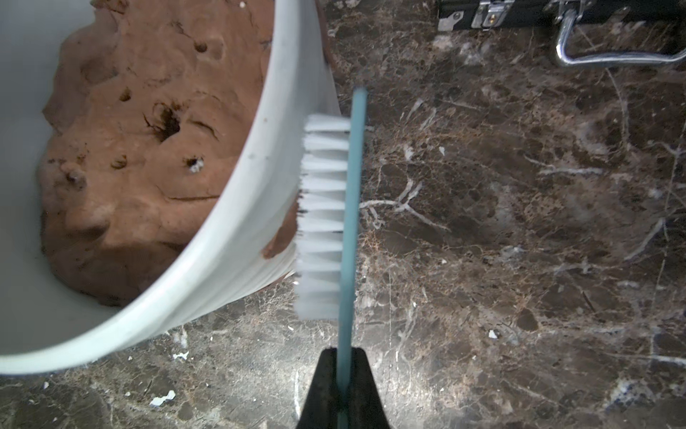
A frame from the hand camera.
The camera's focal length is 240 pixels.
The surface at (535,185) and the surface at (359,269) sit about 17 cm from each other.
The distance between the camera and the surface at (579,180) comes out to 21 cm.
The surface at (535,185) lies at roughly 21 cm from the camera.
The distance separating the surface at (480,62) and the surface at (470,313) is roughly 22 cm.
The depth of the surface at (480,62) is 23 cm.
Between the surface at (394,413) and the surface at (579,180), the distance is 25 cm.
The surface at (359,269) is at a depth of 23 cm.
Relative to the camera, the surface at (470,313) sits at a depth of 21 cm.
